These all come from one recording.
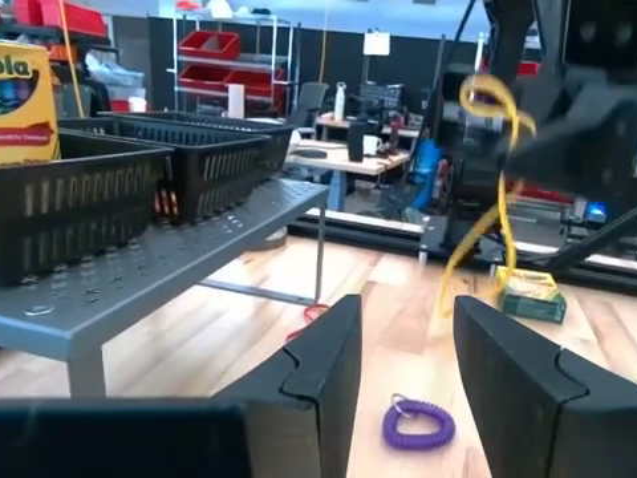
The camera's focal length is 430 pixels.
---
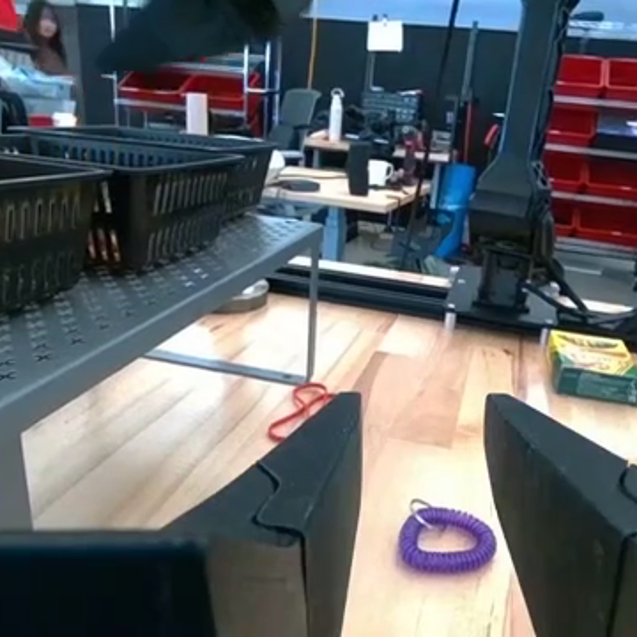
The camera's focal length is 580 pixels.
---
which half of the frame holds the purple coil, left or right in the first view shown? right
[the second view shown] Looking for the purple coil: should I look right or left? right
